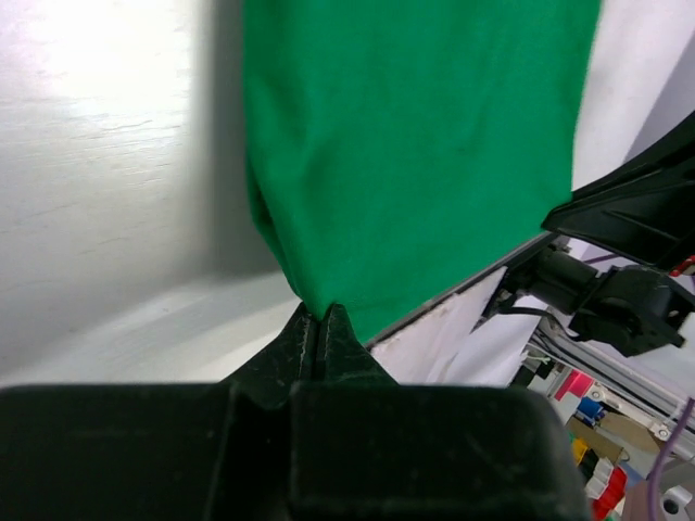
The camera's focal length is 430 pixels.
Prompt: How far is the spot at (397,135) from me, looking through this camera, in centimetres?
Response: 18.1 cm.

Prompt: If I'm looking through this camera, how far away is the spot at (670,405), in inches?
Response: 27.0 in.

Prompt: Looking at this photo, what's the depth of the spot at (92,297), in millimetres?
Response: 131 mm.

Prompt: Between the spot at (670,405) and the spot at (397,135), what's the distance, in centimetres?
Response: 77.6 cm.

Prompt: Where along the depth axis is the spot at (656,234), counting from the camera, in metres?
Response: 0.272 m.

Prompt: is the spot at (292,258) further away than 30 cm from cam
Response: No.

